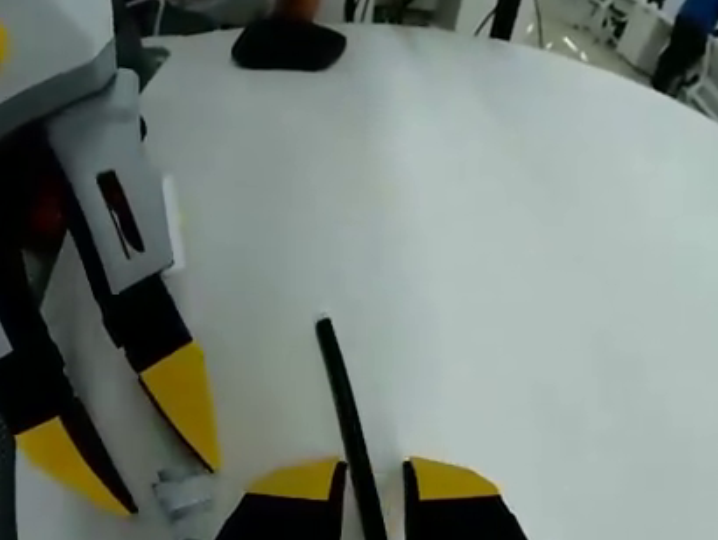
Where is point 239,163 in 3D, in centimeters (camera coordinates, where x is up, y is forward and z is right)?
(6.4, 20.9, -7.2)

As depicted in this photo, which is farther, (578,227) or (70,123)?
(578,227)

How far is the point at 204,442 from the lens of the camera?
0.108 metres

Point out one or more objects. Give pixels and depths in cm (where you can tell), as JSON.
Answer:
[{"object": "gland", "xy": [183, 497], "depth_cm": 10.6}, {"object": "short black cable", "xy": [340, 391]}]

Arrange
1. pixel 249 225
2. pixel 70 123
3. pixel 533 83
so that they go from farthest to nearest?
pixel 533 83 → pixel 249 225 → pixel 70 123

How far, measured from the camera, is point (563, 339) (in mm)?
162

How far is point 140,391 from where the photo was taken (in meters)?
0.134

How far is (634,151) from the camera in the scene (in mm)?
269

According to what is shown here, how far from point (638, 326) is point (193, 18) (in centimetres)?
122.7

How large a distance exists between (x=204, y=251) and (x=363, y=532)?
0.146m

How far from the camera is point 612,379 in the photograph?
0.151m

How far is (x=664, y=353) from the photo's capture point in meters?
0.159

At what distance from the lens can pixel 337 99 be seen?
0.830 feet

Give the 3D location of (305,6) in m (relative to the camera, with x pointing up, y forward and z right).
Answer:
(0.895, 1.015, -0.180)

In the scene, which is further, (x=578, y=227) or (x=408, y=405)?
(x=578, y=227)

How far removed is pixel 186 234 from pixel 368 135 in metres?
0.129

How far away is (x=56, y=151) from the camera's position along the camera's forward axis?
7.7cm

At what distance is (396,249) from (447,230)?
0.104ft
